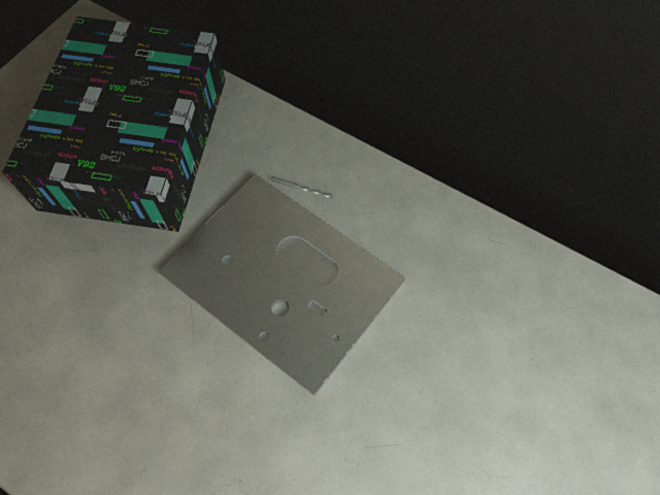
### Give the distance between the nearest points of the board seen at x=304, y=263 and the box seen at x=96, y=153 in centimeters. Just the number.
2

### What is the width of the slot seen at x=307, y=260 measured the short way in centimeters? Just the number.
4

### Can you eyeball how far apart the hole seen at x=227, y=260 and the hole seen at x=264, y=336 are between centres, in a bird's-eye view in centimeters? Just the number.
10

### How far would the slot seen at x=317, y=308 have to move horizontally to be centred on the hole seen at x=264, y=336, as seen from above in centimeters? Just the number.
6

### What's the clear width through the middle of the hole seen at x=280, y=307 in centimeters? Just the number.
2

